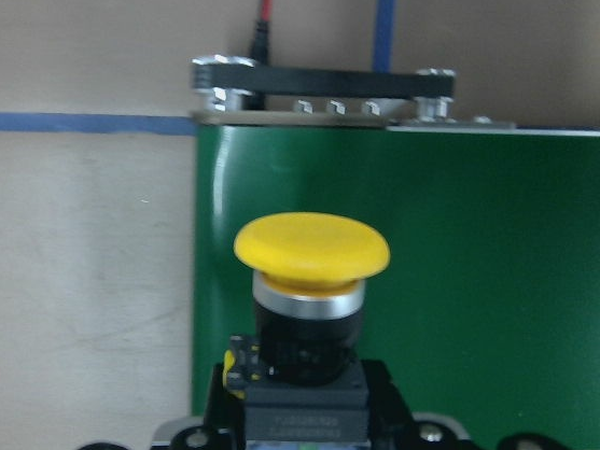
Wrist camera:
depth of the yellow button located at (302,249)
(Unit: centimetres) 12.5 cm
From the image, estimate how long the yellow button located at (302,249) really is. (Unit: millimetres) 40 mm
